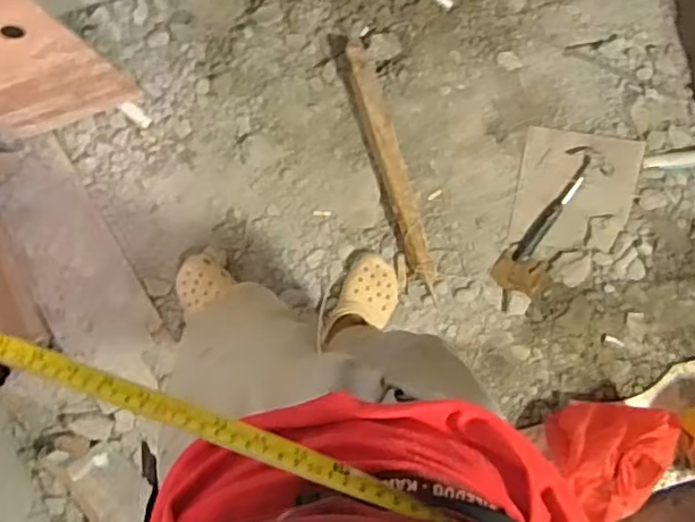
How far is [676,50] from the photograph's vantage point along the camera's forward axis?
4.328 ft

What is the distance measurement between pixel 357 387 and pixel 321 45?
89.9 cm

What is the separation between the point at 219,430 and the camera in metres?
0.39

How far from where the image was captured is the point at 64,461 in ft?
4.58

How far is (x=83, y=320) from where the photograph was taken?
1373mm

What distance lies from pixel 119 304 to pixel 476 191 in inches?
29.55

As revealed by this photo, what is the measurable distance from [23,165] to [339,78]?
63.0cm

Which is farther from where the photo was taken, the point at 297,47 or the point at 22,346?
the point at 297,47

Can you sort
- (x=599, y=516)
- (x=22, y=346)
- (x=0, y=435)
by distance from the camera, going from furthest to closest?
(x=0, y=435) > (x=599, y=516) > (x=22, y=346)

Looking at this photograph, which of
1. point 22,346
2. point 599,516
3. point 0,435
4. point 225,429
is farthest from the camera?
point 0,435

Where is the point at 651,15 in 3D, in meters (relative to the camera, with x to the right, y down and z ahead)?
(0.608, -0.491, 1.308)

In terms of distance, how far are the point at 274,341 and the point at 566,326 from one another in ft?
3.03

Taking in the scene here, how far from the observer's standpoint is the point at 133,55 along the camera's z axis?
1306 millimetres

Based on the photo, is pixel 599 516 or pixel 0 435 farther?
pixel 0 435

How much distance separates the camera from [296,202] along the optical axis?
1366 millimetres

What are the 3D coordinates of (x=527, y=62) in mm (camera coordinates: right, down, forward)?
(358, -391, 1312)

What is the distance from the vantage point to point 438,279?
1.42 metres

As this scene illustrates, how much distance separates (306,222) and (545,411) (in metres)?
0.64

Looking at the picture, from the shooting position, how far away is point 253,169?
1.35 metres

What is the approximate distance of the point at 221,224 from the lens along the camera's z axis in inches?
54.02

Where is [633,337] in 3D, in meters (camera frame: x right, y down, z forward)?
(0.619, 0.165, 1.413)

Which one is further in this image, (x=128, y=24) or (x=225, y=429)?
(x=128, y=24)

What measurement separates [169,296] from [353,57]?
0.59 metres
